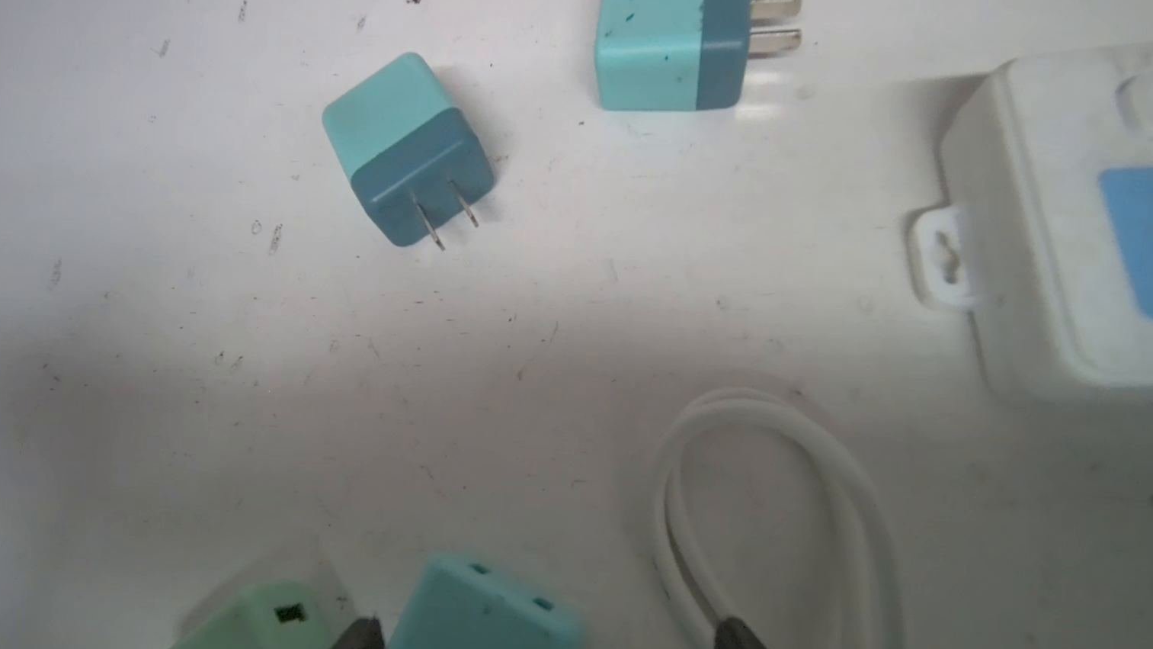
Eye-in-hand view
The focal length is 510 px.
Hey, how wide's the teal cube-shaped plastic plug located at column 409, row 152? [mm] Number only.
=> 40
